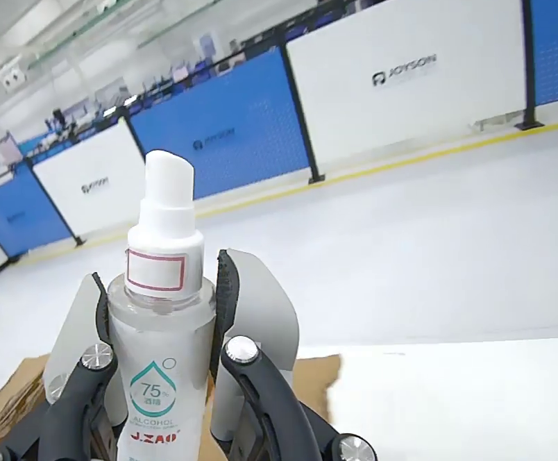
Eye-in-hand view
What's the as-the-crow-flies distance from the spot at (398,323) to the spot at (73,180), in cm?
about 331.0 cm
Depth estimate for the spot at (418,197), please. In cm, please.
about 227.6 cm
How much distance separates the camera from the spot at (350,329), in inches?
about 56.2 in
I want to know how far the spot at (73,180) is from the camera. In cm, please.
about 319.7 cm
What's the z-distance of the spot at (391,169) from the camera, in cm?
about 276.0 cm
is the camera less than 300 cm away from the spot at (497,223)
yes
